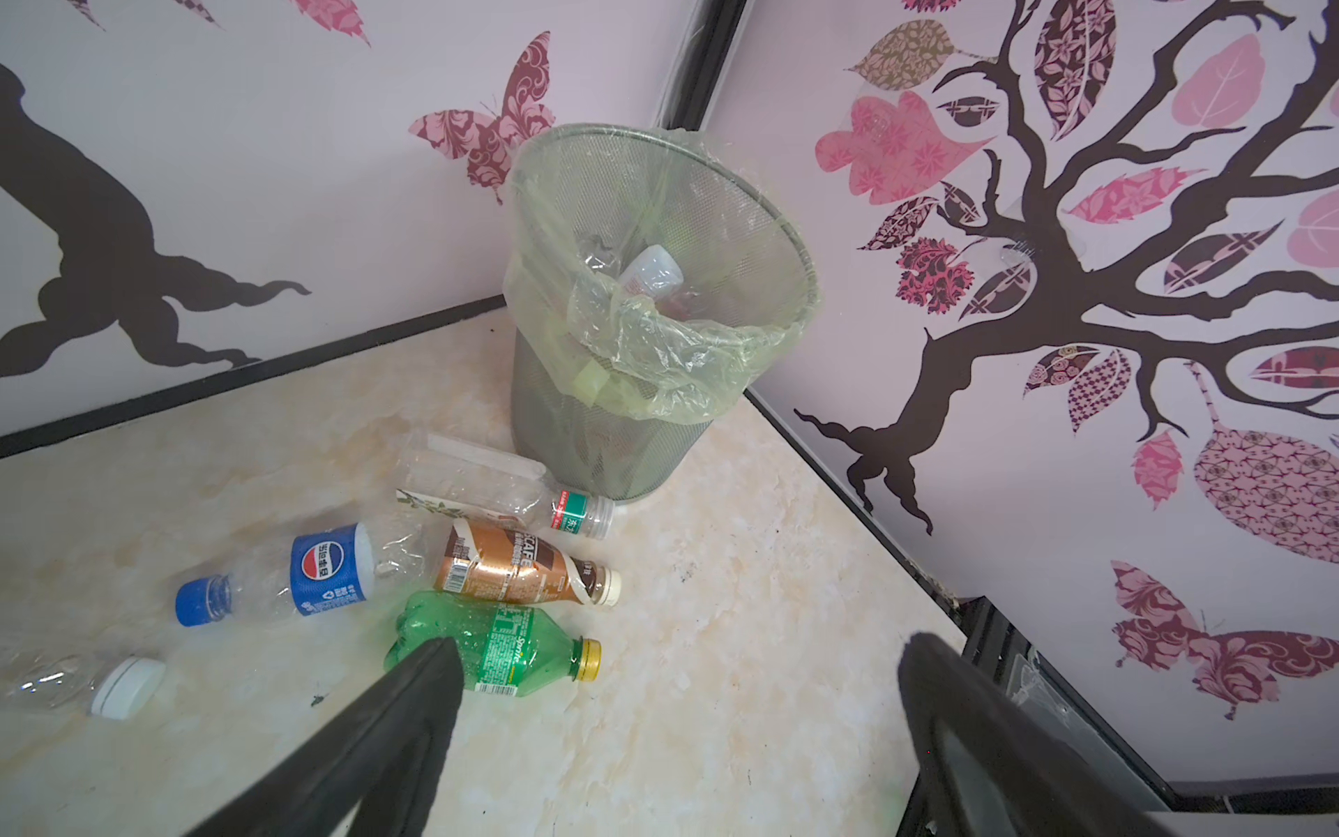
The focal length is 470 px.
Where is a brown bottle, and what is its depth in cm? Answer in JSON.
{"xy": [499, 565], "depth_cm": 39.8}
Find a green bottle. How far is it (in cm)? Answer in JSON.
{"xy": [518, 652], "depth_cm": 36.4}
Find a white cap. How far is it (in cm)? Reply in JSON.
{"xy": [132, 681], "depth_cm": 30.2}
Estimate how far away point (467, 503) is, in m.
0.427
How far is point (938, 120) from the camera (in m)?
0.497
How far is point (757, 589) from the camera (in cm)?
53.6
